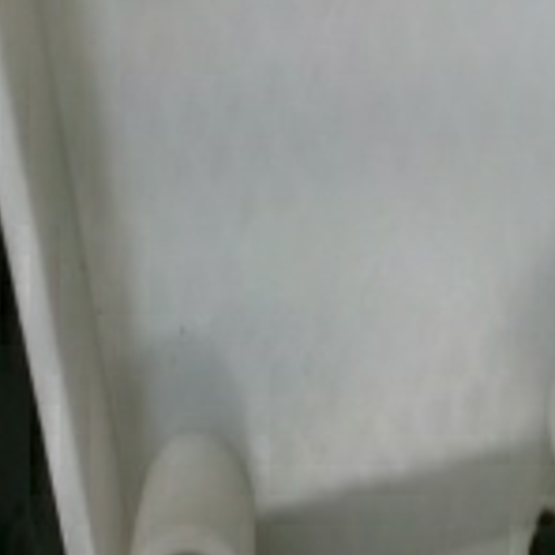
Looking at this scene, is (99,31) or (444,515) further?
(444,515)

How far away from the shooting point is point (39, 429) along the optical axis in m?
0.162

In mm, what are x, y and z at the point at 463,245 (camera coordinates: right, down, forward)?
(48, -5, 156)

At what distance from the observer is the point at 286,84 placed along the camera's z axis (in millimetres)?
144

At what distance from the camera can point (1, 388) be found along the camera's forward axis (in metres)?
0.159

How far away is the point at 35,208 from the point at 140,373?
45 mm

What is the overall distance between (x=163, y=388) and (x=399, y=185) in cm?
6.9

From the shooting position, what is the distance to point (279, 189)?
5.90 inches

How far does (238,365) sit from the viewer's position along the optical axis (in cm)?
16.0

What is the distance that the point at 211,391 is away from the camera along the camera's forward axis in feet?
0.528

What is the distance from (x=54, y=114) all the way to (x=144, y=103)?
0.070ft

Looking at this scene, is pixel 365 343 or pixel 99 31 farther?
pixel 365 343

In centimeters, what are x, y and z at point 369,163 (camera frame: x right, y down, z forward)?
(2.3, -1.6, 15.0)

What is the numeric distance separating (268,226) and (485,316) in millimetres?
60

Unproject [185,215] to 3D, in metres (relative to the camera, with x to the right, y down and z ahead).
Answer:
(-0.023, -0.009, 0.150)

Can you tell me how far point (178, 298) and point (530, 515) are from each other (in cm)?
10.6

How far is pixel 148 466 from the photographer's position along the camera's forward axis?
16.4 cm

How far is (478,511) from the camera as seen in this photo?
0.570ft

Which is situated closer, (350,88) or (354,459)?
(350,88)

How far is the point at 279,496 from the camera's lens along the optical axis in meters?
0.169

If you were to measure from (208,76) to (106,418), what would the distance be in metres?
0.059
